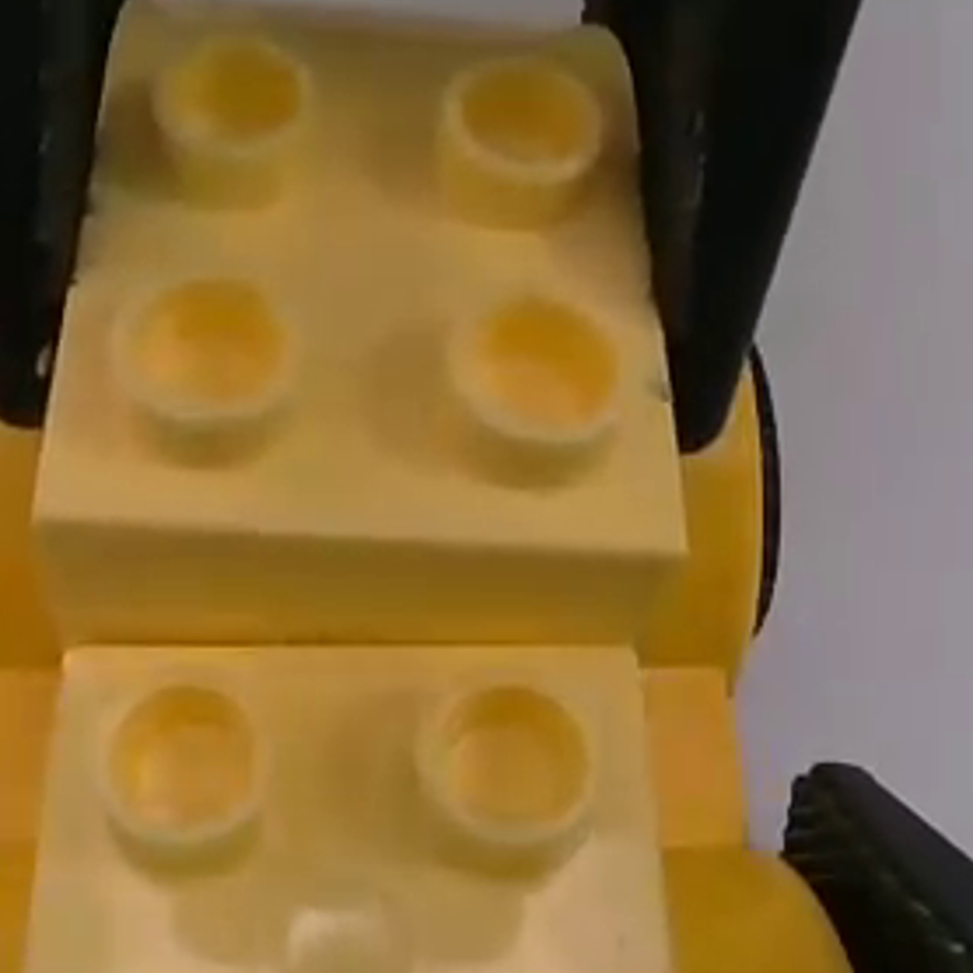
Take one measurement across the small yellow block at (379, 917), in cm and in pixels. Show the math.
Real span ≈ 3.3 cm
Edge pixels: (33, 917), (666, 917)
Apparent span = 666 - 33 = 633 px
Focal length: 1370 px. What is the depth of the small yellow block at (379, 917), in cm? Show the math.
Depth = focal length · real span / apparent span = 1370 · 3.3 / 633 = 7.1 cm
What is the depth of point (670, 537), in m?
0.078
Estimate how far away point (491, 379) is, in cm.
7.8
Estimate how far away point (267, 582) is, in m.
0.077
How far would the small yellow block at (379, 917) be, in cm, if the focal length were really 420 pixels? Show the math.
Depth = focal length · real span / apparent span = 420 · 3.3 / 633 = 2.2 cm
